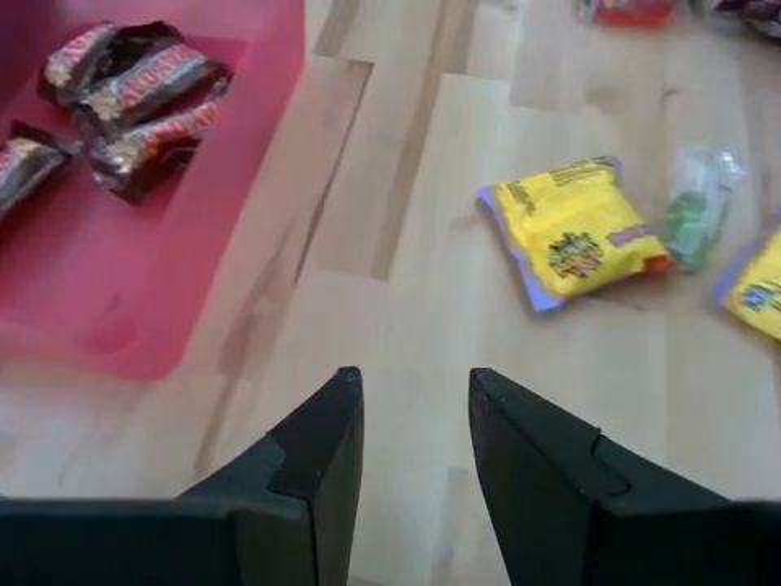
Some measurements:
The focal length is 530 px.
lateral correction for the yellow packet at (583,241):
right
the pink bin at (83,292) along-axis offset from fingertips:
149 millimeters
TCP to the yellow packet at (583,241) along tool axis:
144 millimeters
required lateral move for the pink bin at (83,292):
left
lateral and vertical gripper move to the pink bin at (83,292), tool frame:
left: 152 millimeters, down: 31 millimeters
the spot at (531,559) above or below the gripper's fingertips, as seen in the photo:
below
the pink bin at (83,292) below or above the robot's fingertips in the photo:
above
